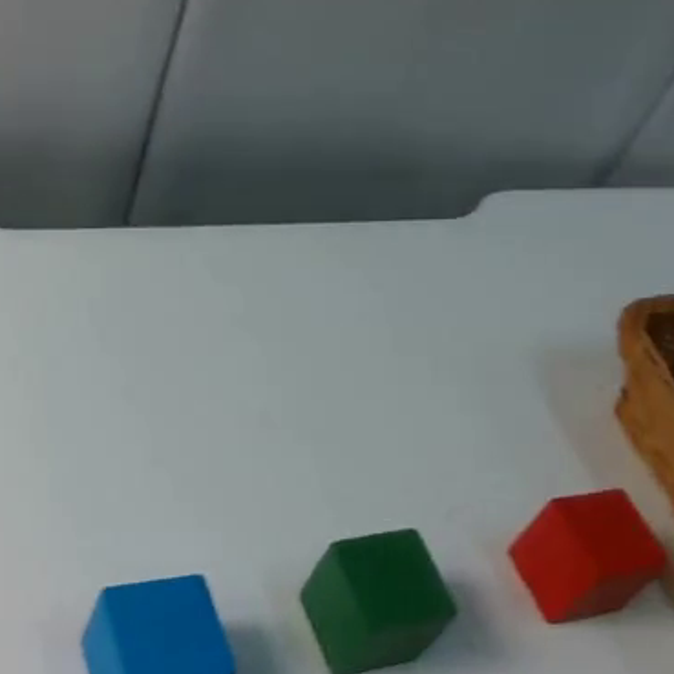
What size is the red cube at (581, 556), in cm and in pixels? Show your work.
True size ~ 6.8 cm
Opposite edges: (531, 591), (640, 517)
Size in the image = sqrt((640 - 531)**2 + (591 - 517)**2) = 132 px
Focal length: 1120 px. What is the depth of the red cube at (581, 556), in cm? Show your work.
Distance = focal length * true size / size in the image = 1120 * 6.8 / 132 = 57.7 cm
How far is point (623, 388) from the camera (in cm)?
69.8
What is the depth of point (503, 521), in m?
0.639
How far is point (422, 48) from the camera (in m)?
0.774
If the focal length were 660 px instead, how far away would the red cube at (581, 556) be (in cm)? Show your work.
Distance = focal length * true size / size in the image = 660 * 6.8 / 132 = 34.0 cm
